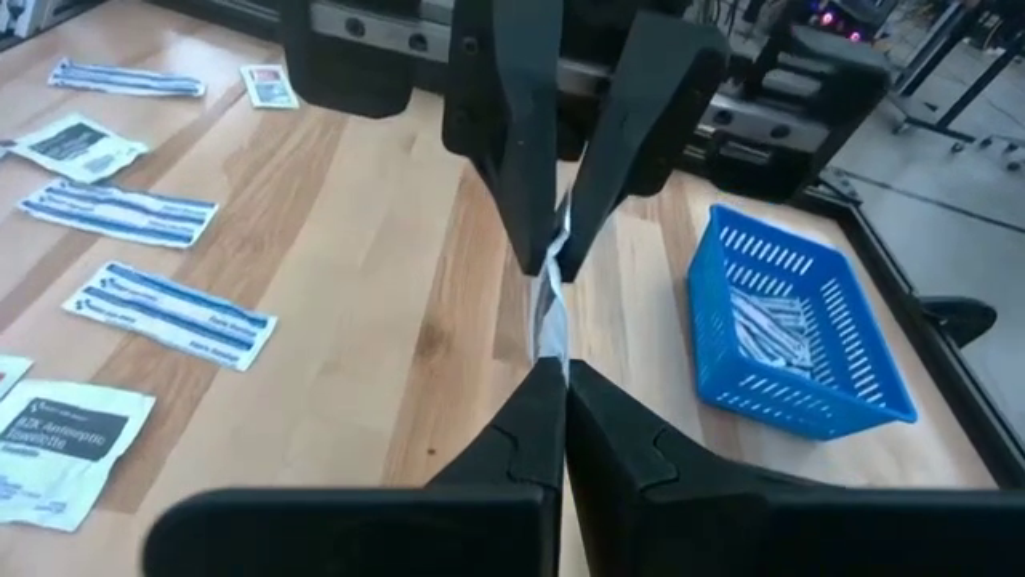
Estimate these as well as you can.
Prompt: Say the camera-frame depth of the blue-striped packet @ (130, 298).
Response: around 0.259 m

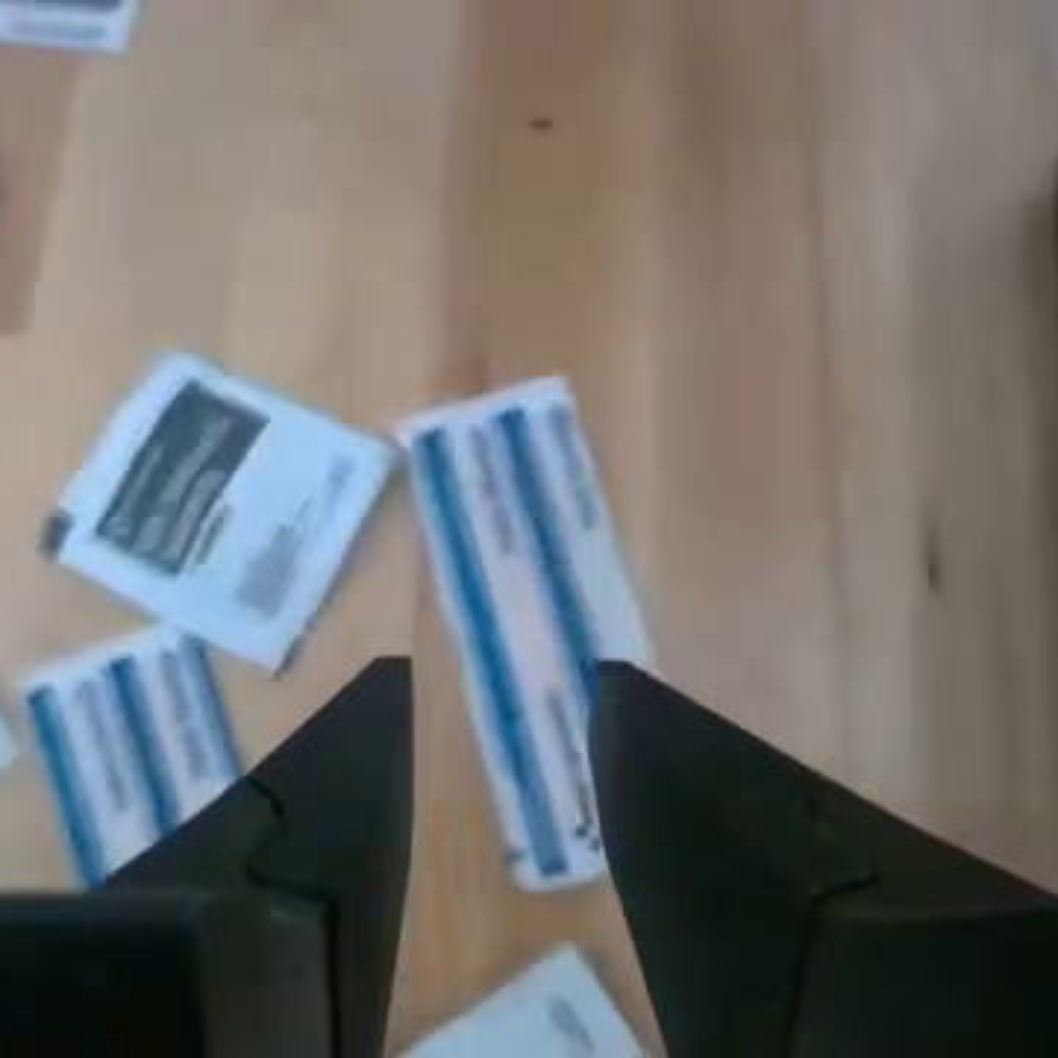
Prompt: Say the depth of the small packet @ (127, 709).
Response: around 0.181 m

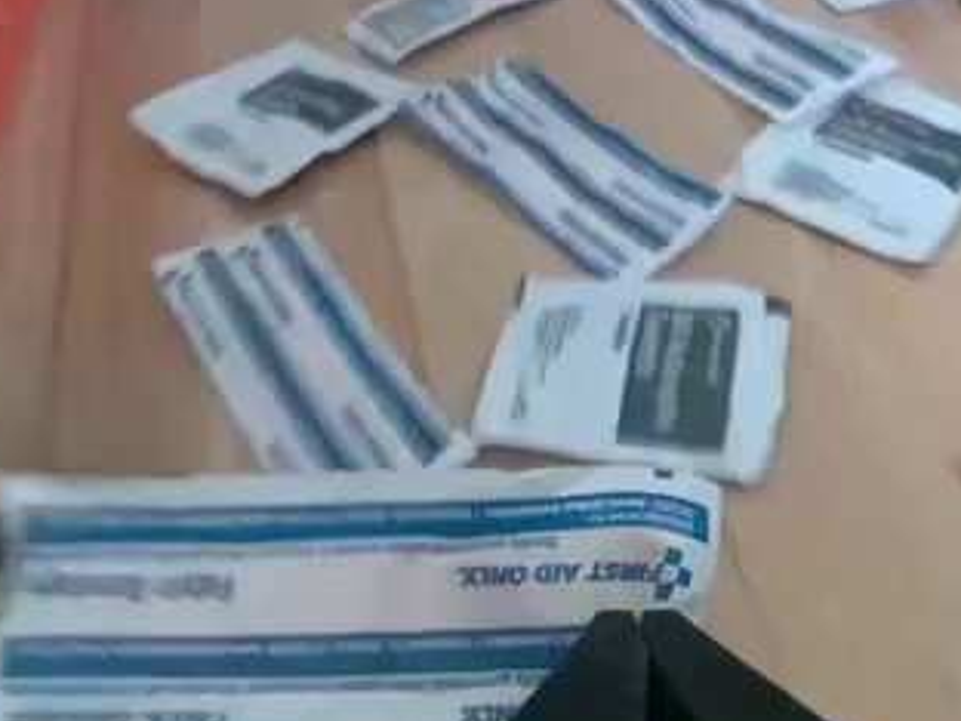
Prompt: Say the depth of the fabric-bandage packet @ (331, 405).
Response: around 0.198 m

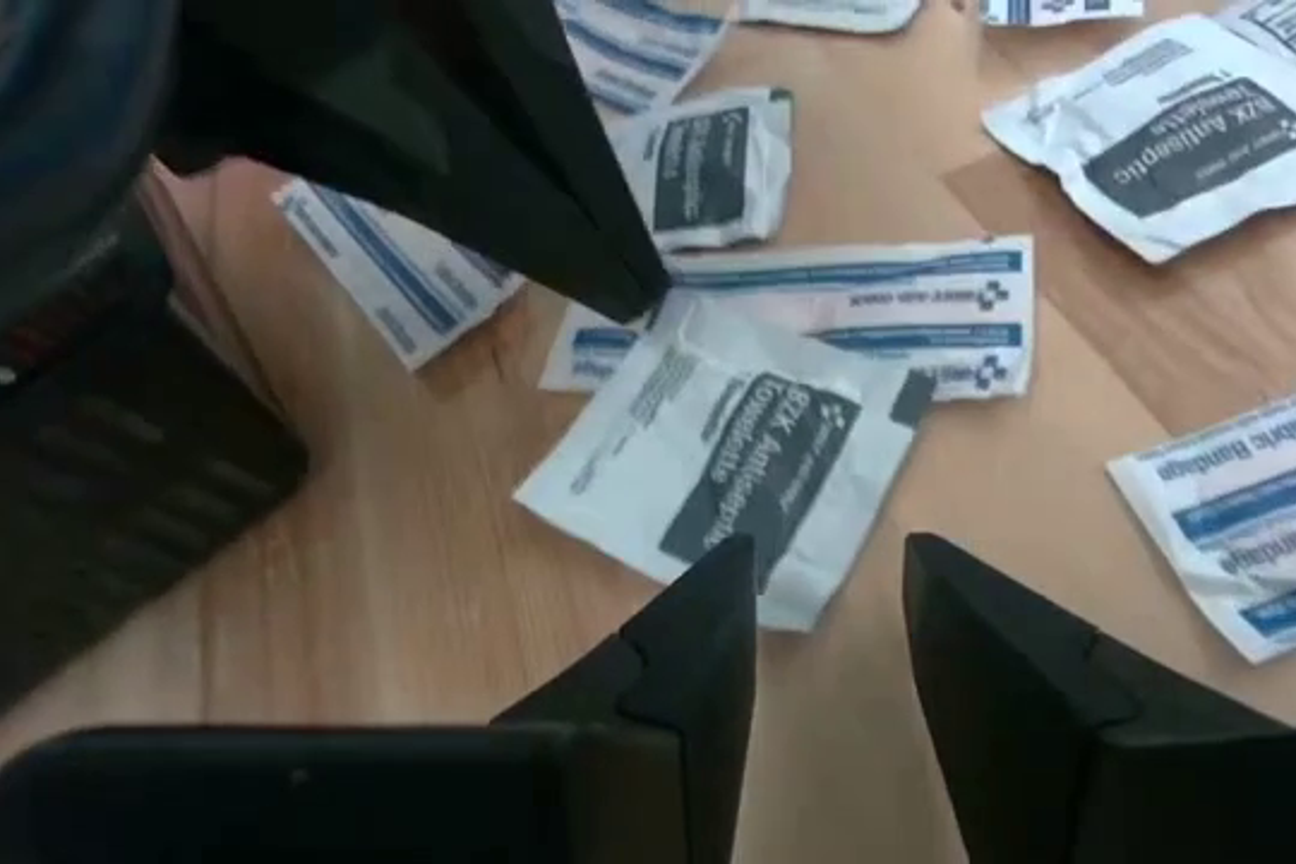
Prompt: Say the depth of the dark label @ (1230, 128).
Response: around 0.144 m

